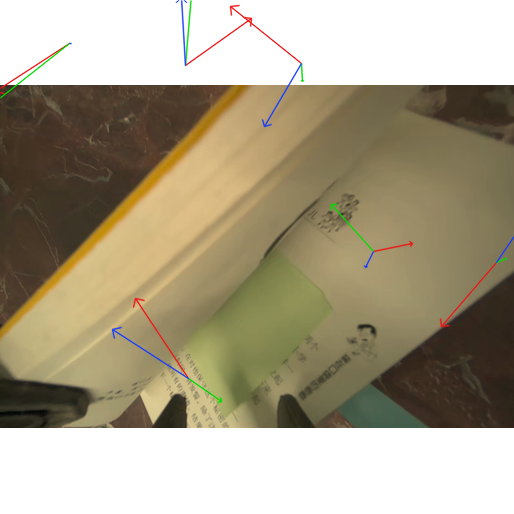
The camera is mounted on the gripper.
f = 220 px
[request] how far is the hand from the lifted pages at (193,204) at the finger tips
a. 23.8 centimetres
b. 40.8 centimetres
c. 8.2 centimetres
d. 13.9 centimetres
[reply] c.
